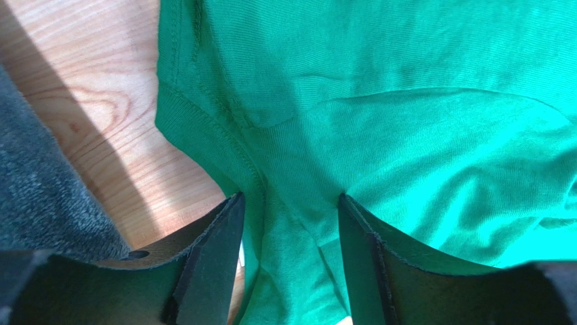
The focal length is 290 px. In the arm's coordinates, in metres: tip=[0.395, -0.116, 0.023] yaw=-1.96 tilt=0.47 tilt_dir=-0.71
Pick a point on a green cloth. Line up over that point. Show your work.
Green cloth: at (395, 102)
Spot straight below the gripper: (291, 202)
Offset right in the picture ≈ 0.046 m
Offset up in the picture ≈ 0.051 m
Picture right, in the arm's axes = (cos(yaw), sin(yaw)) = (cos(-1.96), sin(-1.96)) = (-0.379, -0.925)
Picture up, in the arm's axes = (-sin(yaw), cos(yaw)) = (0.925, -0.379)
Move = offset right × picture right + offset up × picture up = 0.046 × (-0.379, -0.925) + 0.051 × (0.925, -0.379) = (0.030, -0.062) m
New position = tip + move = (0.395, -0.116) + (0.030, -0.062) = (0.425, -0.178) m
Distance to move = √(0.030² + (-0.062)²) = 0.069 m
Lined up already (within 0.02 m)? 0.069 ≥ 0.02, so no
